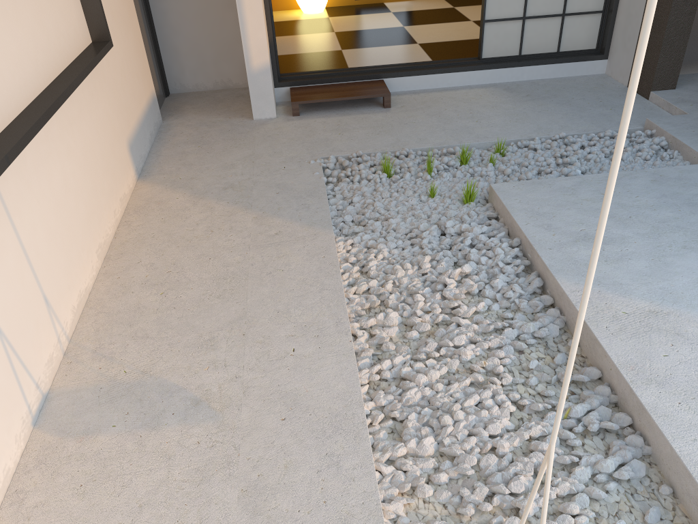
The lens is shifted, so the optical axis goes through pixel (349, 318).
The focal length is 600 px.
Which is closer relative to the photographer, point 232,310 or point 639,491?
point 639,491

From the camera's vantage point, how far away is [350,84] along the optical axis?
4.44m

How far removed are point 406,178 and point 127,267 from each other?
5.13 ft

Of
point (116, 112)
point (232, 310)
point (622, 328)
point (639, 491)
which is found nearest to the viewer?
point (639, 491)

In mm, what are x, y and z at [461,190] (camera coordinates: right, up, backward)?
(598, 679, -3188)

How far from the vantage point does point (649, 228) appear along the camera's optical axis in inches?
104

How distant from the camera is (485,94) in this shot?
174 inches

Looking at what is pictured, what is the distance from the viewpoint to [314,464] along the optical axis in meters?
1.78

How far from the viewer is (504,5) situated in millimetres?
4400

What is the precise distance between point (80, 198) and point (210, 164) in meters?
1.18

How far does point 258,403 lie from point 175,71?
3.71 m

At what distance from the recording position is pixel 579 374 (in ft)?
6.88

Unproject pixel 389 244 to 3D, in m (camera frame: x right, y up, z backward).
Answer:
(0.19, 0.34, -2.79)

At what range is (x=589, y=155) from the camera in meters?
3.41

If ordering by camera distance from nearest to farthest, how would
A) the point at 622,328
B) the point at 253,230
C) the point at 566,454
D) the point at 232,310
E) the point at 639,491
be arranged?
the point at 639,491 → the point at 566,454 → the point at 622,328 → the point at 232,310 → the point at 253,230

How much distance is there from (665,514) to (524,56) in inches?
155

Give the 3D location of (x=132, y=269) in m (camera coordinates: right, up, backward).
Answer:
(-0.98, 0.22, -2.72)

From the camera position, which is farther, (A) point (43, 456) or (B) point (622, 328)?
(B) point (622, 328)

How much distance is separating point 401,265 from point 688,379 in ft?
3.99

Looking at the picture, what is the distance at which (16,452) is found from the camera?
1.84 meters

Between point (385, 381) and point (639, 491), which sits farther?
point (385, 381)

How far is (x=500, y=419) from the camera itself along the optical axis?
1.91 metres

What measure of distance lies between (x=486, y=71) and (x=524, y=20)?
44 cm
